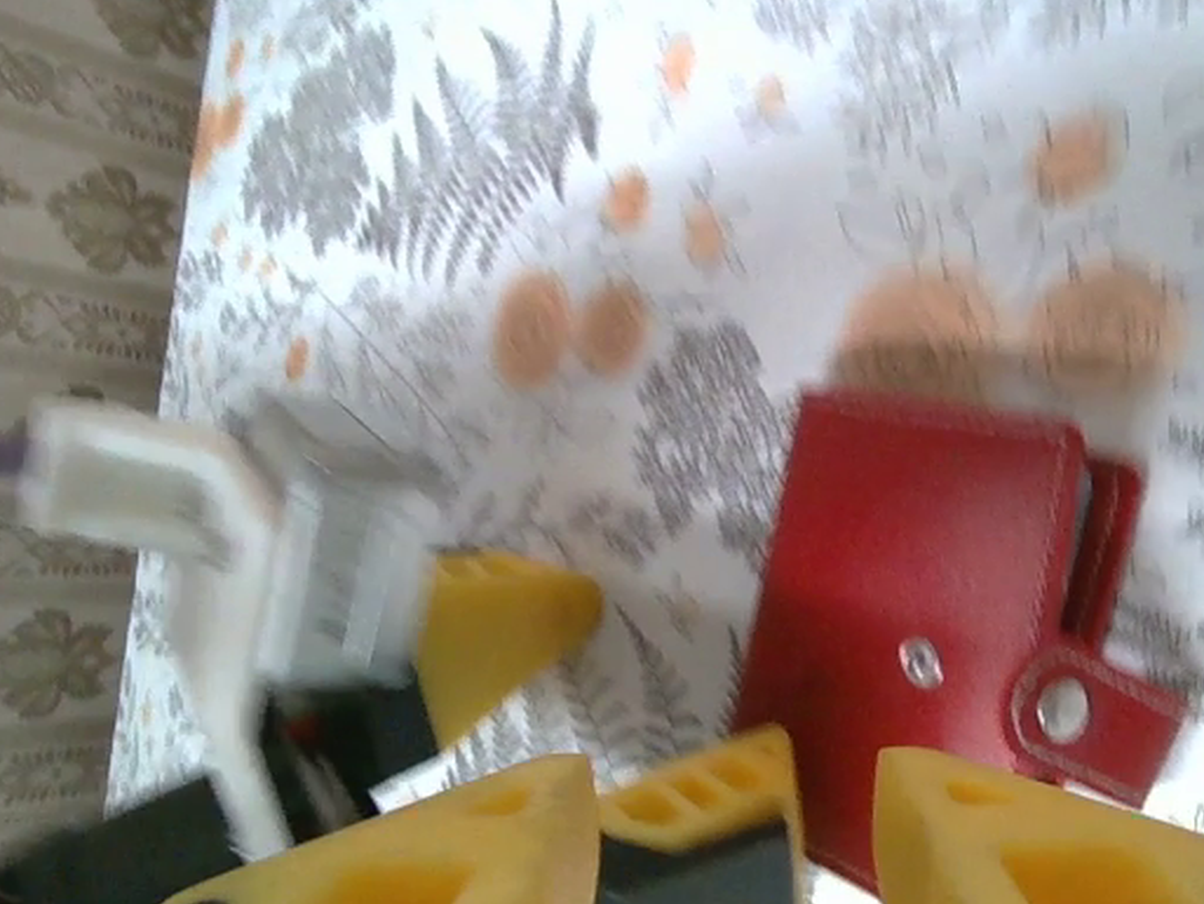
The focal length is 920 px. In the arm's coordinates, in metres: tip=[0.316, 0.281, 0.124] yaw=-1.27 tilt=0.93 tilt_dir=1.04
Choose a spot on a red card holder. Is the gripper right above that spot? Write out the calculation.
Red card holder: pixel (930, 614)
Spot straight below the gripper: (1074, 719)
Gap right in the picture ≈ -0.027 m
Gap up in the picture ≈ 0.019 m
Picture right, in the arm's axes = (cos(yaw), sin(yaw)) = (cos(-1.27), sin(-1.27)) = (0.296, -0.955)
Picture up, in the arm's axes = (-sin(yaw), cos(yaw)) = (0.955, 0.296)
Move = gap right · picture right + gap up · picture up = -0.027 · (0.296, -0.955) + 0.019 · (0.955, 0.296) = (0.010, 0.031) m
Target = tip + move = (0.316, 0.281) + (0.010, 0.031) = (0.326, 0.312) m
Distance to move = √(0.010² + 0.031²) = 0.033 m
Lined up (within 0.02 m)? 0.033 ≥ 0.02, so no
